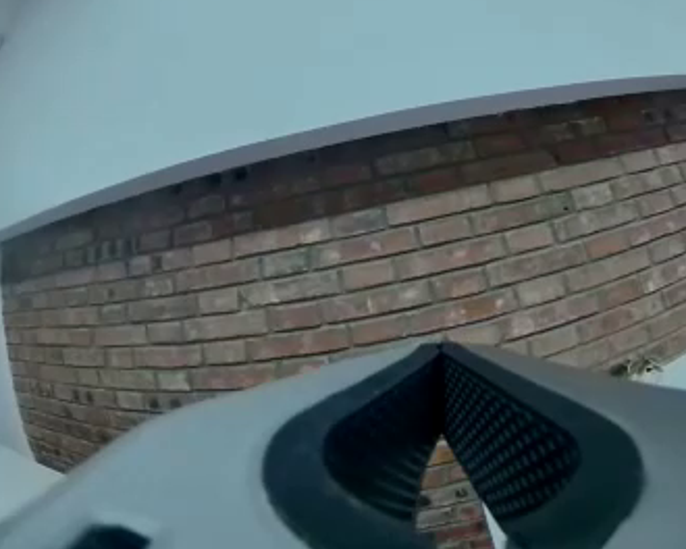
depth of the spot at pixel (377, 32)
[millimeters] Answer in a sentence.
The spot at pixel (377, 32) is at a depth of 515 millimetres.
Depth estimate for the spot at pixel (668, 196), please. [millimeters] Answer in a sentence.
The depth of the spot at pixel (668, 196) is 491 millimetres.
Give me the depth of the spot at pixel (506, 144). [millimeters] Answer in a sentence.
Measured from the camera, the spot at pixel (506, 144) is 593 millimetres away.
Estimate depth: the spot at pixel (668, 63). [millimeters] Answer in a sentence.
By my estimate, the spot at pixel (668, 63) is 354 millimetres from the camera.
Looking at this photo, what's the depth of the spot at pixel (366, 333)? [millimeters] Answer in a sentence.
The camera sees the spot at pixel (366, 333) at a depth of 678 millimetres.
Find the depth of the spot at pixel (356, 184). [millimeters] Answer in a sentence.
Looking through the camera, the spot at pixel (356, 184) is about 677 millimetres away.
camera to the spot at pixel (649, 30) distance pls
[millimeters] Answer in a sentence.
The distance from the camera to the spot at pixel (649, 30) is 356 millimetres.
